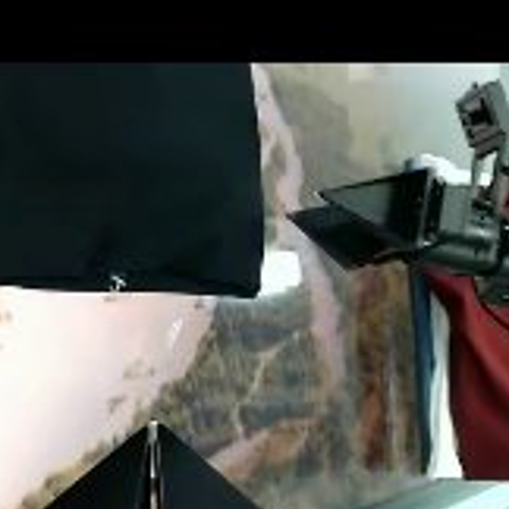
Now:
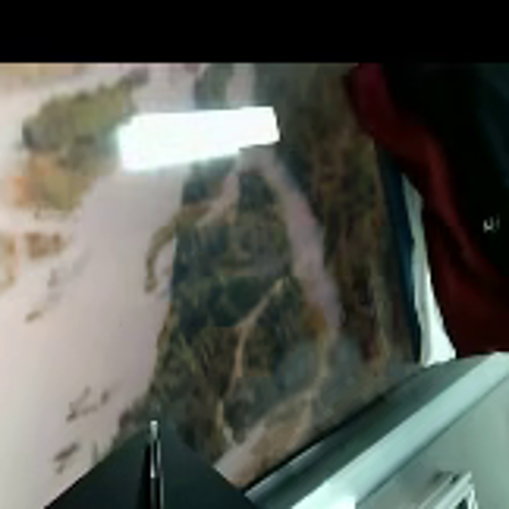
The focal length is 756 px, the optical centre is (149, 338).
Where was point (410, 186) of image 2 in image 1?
[437, 305]
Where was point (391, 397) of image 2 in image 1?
[395, 503]
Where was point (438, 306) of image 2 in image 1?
[453, 425]
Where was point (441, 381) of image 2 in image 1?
[444, 499]
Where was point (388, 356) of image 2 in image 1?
[398, 461]
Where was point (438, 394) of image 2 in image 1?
out of view
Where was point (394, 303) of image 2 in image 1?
[410, 414]
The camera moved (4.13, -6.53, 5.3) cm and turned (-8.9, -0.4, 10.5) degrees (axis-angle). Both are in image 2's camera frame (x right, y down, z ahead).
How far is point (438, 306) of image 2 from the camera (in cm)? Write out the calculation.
In image 1: (453, 425)
Lens distortion: small
Corrected for the turn = (453, 425) rotated by (8.9, 0.4, -10.5) degrees = (459, 250)
Disparity in y = 250 - 306 = -56 px
Pixels from centre = 250 - 338 = -88 px
Depth = (focal length * move down - pixels from centre * move ahead) / disparity = (756 * (-6.53) - (-88) * 5.3) / (-56) = (-4936.68 - (-466.4)) / (-56) = -4470.28 / (-56) = 79.8 cm
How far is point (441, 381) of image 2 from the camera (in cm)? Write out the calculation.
In image 1: (444, 499)
Lens distortion: small
Corrected for the turn = (444, 499) rotated by (8.9, 0.4, -10.5) degrees = (459, 324)
Disparity in y = 324 - 381 = -57 px
Pixels from centre = 324 - 338 = -14 px
Depth = (focal length * move down - pixels from centre * move ahead) / disparity = (756 * (-6.53) - (-14) * 5.3) / (-57) = (-4936.68 - (-74.2)) / (-57) = -4862.48 / (-57) = 85.3 cm
